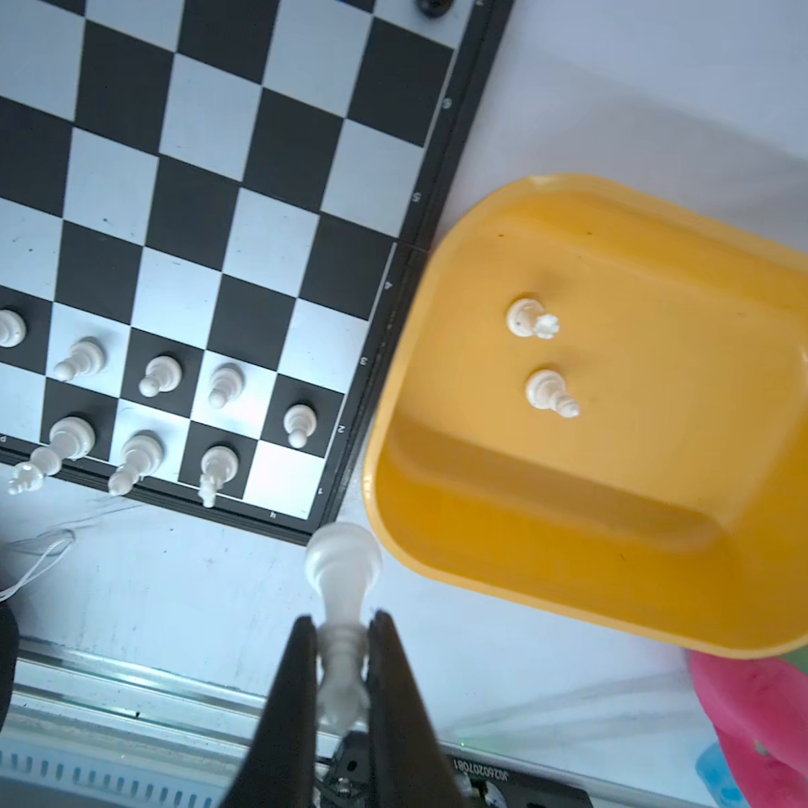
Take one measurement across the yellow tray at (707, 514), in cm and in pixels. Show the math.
Physical size ≈ 16.8 cm
Edge pixels: (608, 625), (750, 235)
Apparent size = √((750 − 608)² + (625 − 235)²) = 415 px
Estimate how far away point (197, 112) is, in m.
0.187
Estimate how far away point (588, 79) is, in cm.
20.3
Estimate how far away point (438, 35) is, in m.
0.180
